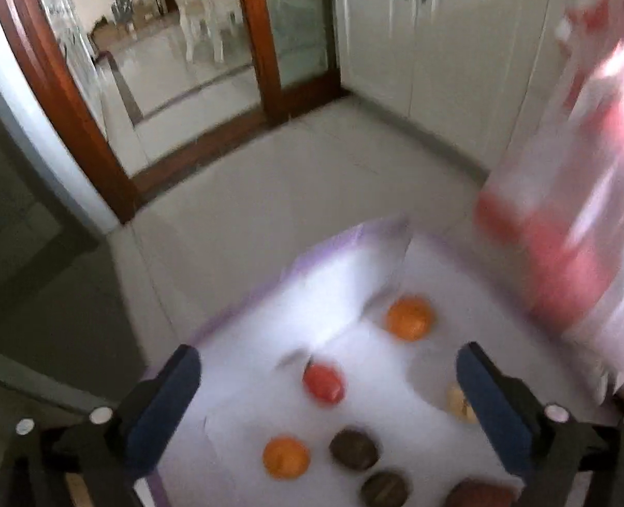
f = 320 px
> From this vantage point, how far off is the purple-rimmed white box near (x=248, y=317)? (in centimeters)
20.9cm from the camera.
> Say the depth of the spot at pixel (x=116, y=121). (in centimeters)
It's 165.9cm away.
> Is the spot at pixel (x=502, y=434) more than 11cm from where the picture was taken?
No.
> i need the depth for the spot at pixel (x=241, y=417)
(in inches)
Roughly 10.2in.
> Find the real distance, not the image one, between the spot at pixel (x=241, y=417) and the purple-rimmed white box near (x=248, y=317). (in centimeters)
Best guess: 11.9cm.
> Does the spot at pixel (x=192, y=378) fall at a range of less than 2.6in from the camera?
No.
